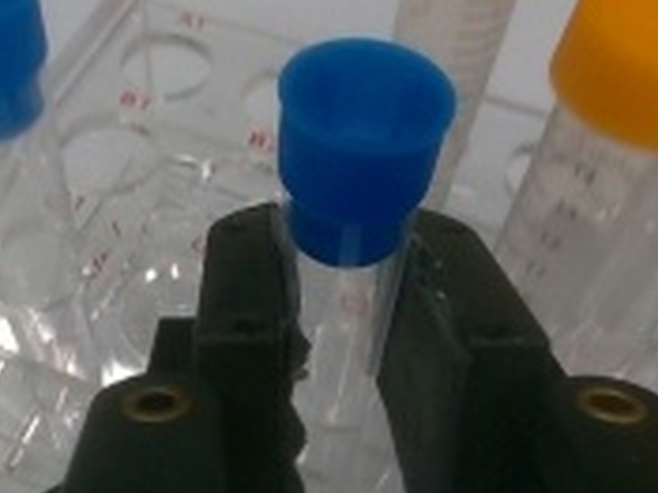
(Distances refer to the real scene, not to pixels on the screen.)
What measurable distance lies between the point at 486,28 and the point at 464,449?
0.207 ft

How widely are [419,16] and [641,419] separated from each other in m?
0.068

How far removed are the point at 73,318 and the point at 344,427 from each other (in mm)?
52

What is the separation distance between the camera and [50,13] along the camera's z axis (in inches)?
10.07

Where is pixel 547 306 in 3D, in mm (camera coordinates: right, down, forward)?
(28, 8, 109)

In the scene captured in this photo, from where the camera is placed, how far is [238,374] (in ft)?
0.243

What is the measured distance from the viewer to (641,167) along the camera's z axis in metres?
0.094

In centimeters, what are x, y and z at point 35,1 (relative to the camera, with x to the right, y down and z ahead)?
(-3.2, -2.7, 8.7)

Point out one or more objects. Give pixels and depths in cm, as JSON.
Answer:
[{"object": "blue-capped tube", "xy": [362, 167], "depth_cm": 6.8}]

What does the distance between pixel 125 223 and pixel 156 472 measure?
149mm

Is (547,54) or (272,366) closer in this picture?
(272,366)

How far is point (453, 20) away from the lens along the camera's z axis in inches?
4.54

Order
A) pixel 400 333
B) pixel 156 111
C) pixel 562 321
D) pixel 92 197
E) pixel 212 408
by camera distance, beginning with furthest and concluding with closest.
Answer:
pixel 92 197 > pixel 156 111 > pixel 562 321 > pixel 400 333 > pixel 212 408

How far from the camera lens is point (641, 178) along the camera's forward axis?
9.6 centimetres

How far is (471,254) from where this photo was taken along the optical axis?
0.317 feet

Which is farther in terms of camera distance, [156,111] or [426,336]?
[156,111]

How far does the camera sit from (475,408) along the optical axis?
3.01 inches

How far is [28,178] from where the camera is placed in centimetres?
10.5
